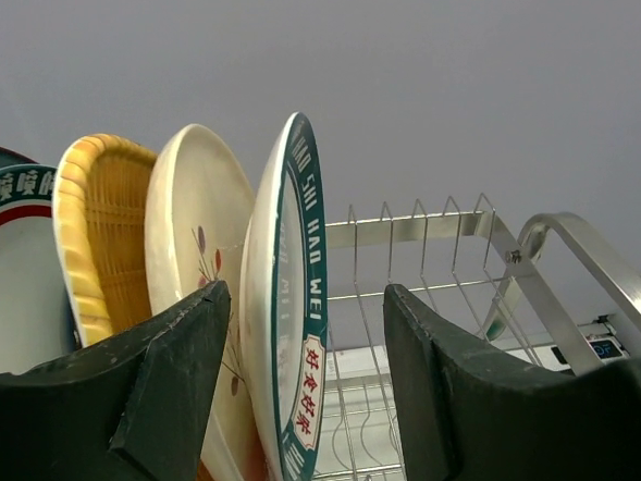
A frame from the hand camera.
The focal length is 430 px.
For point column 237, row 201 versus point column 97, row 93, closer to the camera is point column 237, row 201.
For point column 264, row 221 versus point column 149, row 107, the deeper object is point column 149, row 107.
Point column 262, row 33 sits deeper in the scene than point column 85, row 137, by 7.8 inches.
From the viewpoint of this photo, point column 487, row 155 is 19.3 inches away.
